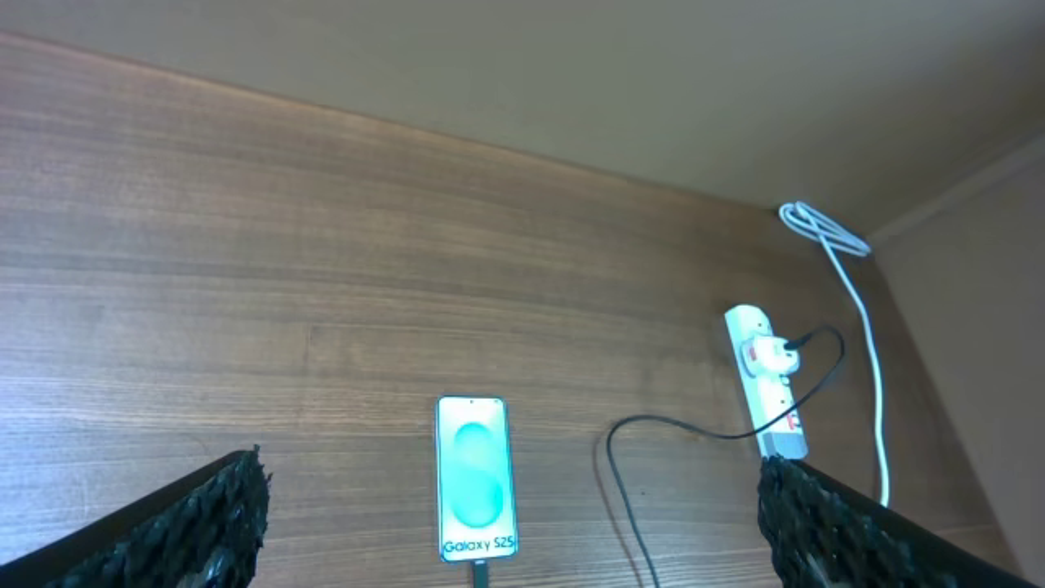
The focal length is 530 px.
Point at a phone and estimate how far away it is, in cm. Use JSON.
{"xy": [474, 449], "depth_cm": 50.0}
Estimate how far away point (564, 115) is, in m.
0.676
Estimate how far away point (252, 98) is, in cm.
59.4
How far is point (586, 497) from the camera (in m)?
0.531
